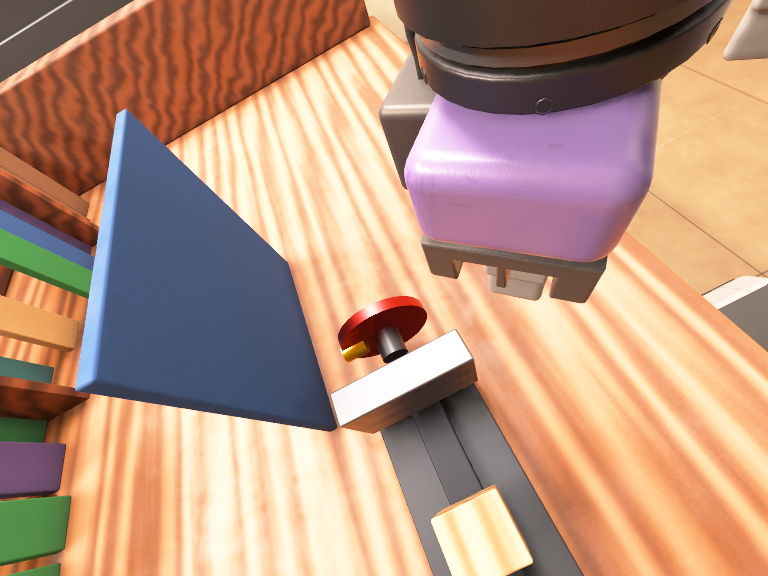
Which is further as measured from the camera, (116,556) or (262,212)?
(262,212)

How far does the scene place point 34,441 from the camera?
0.52 m

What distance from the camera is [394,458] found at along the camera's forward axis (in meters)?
0.35

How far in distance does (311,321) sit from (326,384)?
3.98 inches

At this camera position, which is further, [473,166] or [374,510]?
[374,510]

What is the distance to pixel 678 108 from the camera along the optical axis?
1.40 m

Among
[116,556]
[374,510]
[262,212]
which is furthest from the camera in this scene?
[262,212]

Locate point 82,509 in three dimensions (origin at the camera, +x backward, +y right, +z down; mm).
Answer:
(-453, -428, 315)

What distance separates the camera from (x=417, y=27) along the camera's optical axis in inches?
2.49

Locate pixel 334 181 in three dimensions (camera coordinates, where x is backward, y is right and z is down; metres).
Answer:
(-0.616, -0.096, -0.205)

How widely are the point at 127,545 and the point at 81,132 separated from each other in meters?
0.93

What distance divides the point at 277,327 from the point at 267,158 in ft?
1.63

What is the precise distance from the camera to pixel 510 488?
0.30 metres

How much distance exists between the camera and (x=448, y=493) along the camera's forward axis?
307 mm

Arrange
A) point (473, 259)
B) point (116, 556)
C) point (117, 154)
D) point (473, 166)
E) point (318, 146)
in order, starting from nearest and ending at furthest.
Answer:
point (473, 166) → point (473, 259) → point (117, 154) → point (116, 556) → point (318, 146)

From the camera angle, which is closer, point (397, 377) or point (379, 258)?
point (397, 377)

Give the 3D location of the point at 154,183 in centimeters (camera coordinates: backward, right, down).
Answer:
(-29.0, -20.8, -9.5)

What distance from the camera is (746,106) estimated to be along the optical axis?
1.31m

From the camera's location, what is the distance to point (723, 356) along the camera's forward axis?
32.0cm

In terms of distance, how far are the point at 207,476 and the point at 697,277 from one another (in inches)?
58.05

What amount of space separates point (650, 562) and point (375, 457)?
260 mm

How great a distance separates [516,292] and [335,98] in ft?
2.46

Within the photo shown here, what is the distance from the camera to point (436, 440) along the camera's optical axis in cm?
33.1
